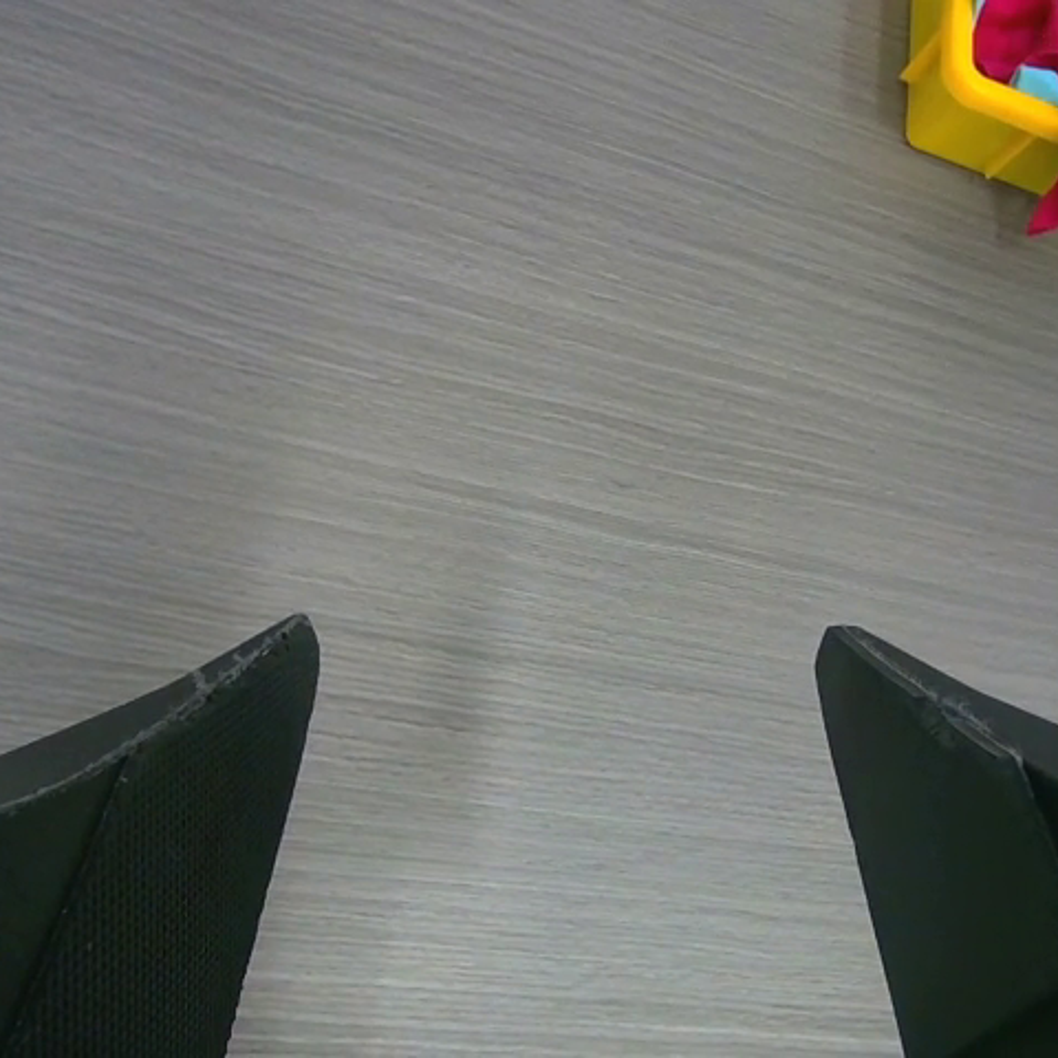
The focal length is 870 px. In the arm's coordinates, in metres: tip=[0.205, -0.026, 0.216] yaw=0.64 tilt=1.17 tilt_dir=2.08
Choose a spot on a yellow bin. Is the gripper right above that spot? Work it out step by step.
Yellow bin: at (968, 120)
Spot straight below the gripper: (430, 716)
Offset right in the image ≈ 0.267 m
Offset up in the image ≈ 0.314 m
Image right, in the arm's axes = (cos(yaw), sin(yaw)) = (cos(0.64), sin(0.64)) = (0.802, 0.597)
Image up, in the arm's axes = (-sin(yaw), cos(yaw)) = (-0.597, 0.802)
Move = offset right · image right + offset up · image up = 0.267 · (0.802, 0.597) + 0.314 · (-0.597, 0.802) = (0.027, 0.411) m
New position = tip + move = (0.205, -0.026) + (0.027, 0.411) = (0.232, 0.385) m
Distance to move = √(0.027² + 0.411²) = 0.412 m
Lined up (within 0.02 m)? 0.412 ≥ 0.02, so no
